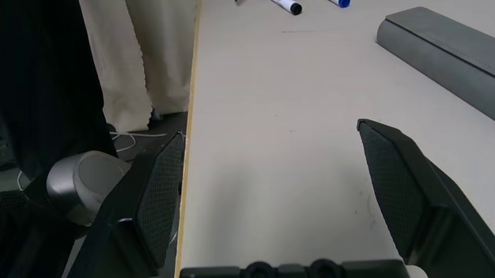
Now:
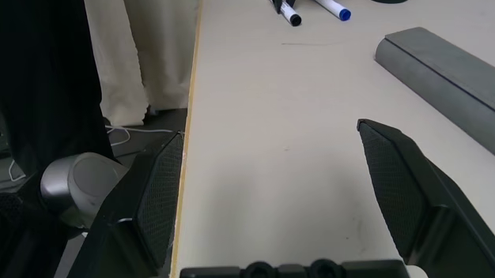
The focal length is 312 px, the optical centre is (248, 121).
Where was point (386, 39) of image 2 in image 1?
[386, 20]
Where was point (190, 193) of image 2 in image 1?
[194, 175]
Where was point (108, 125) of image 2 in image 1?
[113, 131]
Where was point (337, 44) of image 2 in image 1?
[337, 29]
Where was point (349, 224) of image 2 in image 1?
[356, 199]
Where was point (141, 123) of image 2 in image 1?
[146, 128]
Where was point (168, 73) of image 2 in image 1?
[170, 77]
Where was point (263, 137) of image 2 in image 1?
[266, 119]
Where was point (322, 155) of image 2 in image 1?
[326, 134]
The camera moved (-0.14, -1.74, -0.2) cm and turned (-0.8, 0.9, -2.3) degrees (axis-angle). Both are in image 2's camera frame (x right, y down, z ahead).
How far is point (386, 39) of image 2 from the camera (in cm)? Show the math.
Match in image 1: (386, 20)
Lens distortion: small
Corrected for the turn = (386, 20) rotated by (0.8, -0.9, 2.3) degrees = (385, 21)
Parallax in y = 21 − 39 = -18 px
Pixels from centre = 21 − 121 = -100 px
Depth = (focal length × move down − pixels from centre × move ahead) / parallax = (312 × (-1.74) − (-100) × (-0.2)) / (-18) = (-542.88 − 20) / (-18) = -562.88 / (-18) = 31.3 cm
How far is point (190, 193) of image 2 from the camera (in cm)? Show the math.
Match in image 1: (194, 175)
Lens distortion: small
Corrected for the turn = (194, 175) rotated by (0.8, -0.9, 2.3) degrees = (187, 168)
Parallax in y = 168 − 193 = -25 px
Pixels from centre = 168 − 121 = 47 px
Depth = (focal length × move down − pixels from centre × move ahead) / parallax = (312 × (-1.74) − 47 × (-0.2)) / (-25) = (-542.88 − (-9.4)) / (-25) = -533.48 / (-25) = 21.3 cm
